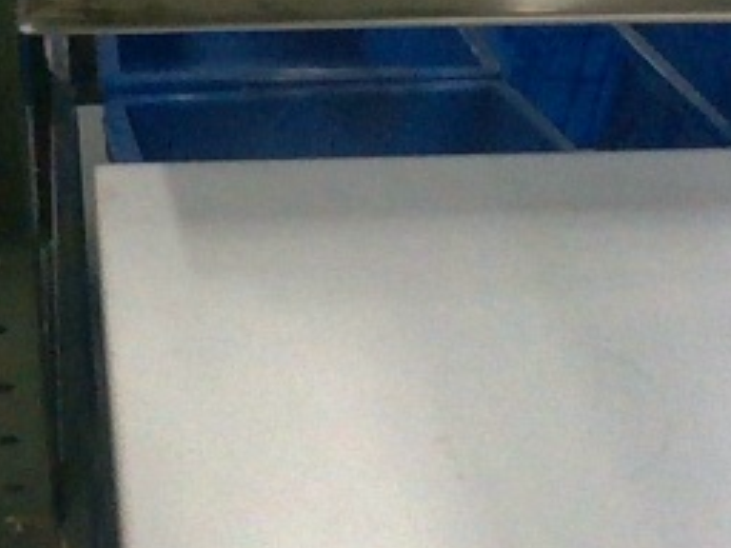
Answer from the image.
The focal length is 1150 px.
So how far is the surface at (615, 232) from the white tabletop at (612, 432)? No need to be exact. Tell me briefly.
About 10 centimetres.
How much distance separates the camera from the surface at (646, 238)? No need to be exact. Tell me briefly.
About 44 centimetres from the camera.
From the camera, how far is the white tabletop at (612, 432)? No need to be exact. Answer in a sentence.
Its depth is about 37 centimetres.
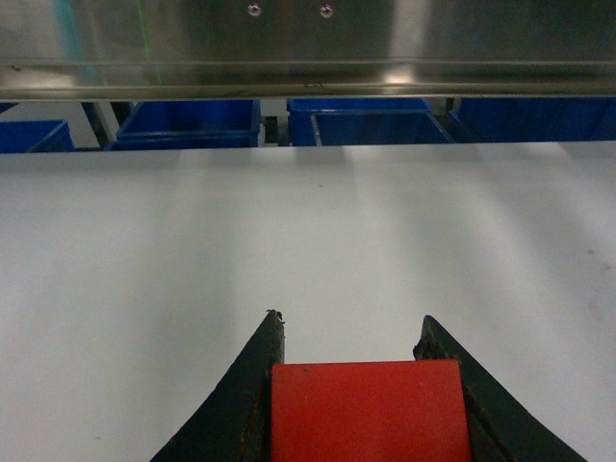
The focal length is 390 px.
So how far is the white tabletop at (289, 220) from the surface at (277, 246)? No need to be exact. Tell me briefly.
About 3 centimetres.
How much distance separates the camera from the surface at (160, 285)? No need to be exact. Tell me briefly.
About 31 centimetres from the camera.
From the camera, how far is the white tabletop at (289, 220)? No need to be exact. Answer in a sentence.
Its depth is about 36 centimetres.
